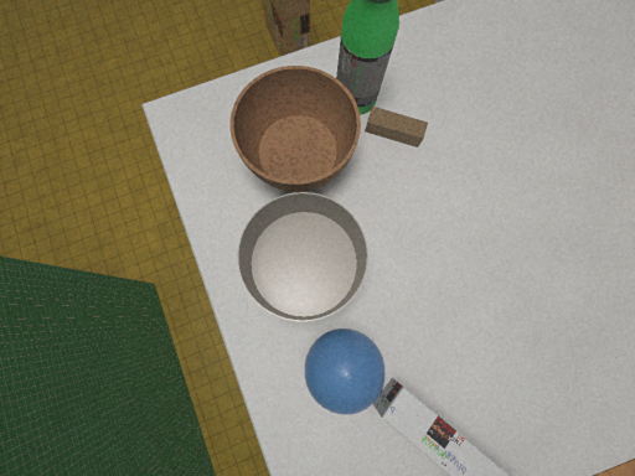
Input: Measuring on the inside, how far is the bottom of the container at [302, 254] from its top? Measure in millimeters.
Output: 48 millimeters
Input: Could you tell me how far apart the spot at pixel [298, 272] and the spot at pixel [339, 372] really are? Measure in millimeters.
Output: 106 millimeters
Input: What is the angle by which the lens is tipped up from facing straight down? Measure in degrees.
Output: 12 degrees
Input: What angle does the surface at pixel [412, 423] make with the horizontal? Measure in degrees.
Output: 0 degrees
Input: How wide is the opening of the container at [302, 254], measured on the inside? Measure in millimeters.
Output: 104 millimeters
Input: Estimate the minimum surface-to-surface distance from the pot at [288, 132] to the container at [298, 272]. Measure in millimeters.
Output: 5 millimeters
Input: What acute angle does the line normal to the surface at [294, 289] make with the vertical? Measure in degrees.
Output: 0 degrees
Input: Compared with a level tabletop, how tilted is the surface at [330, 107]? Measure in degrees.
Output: 73 degrees
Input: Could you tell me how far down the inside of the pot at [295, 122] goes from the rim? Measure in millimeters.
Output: 53 millimeters
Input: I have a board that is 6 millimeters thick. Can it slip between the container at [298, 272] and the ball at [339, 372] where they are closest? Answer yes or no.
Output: yes
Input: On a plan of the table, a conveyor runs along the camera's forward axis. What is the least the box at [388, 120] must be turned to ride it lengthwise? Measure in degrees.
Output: 77 degrees
